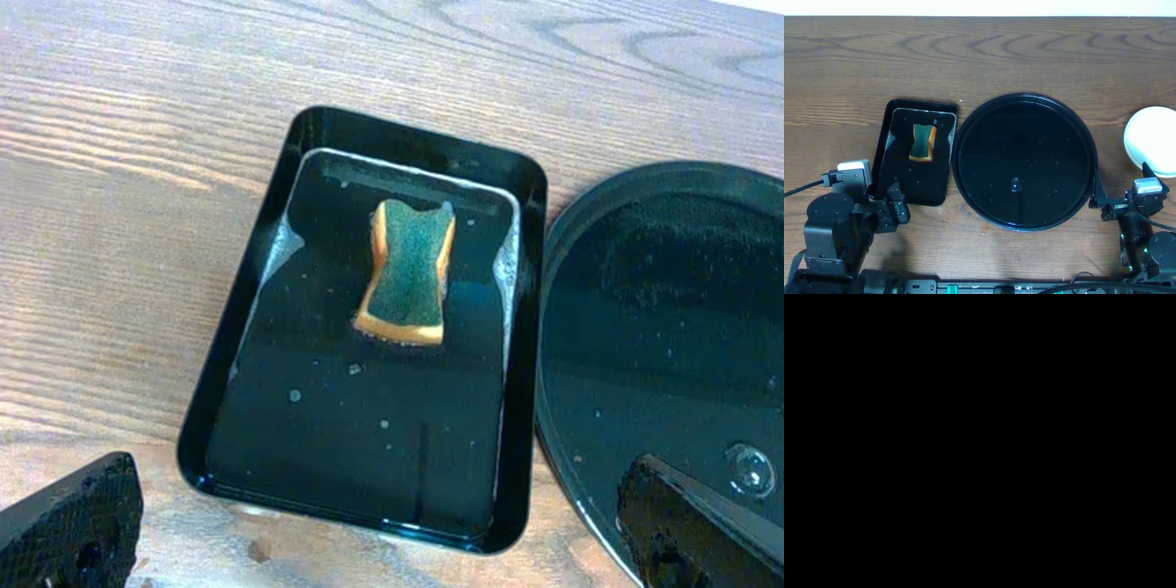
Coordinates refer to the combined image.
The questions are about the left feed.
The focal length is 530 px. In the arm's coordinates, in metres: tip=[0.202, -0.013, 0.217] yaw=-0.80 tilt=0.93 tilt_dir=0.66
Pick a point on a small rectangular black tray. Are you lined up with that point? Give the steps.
Small rectangular black tray: pixel (347, 427)
Going straight down, the gripper lands at: (319, 535)
Offset right in the image: about 0.013 m
Offset up in the image: about 0.060 m
Image right, in the arm's axes = (cos(yaw), sin(yaw)) = (cos(-0.80), sin(-0.80)) = (0.697, -0.717)
Image up, in the arm's axes = (-sin(yaw), cos(yaw)) = (0.717, 0.697)
Move = offset right * image right + offset up * image up = 0.013 * (0.697, -0.717) + 0.060 * (0.717, 0.697) = (0.052, 0.032) m
Goal = tip + move = (0.202, -0.013) + (0.052, 0.032) = (0.254, 0.019) m
Length of the move = sqrt(0.052^2 + 0.032^2) = 0.061 m
Lined up (within 0.02 m)? 0.061 >= 0.02, so no
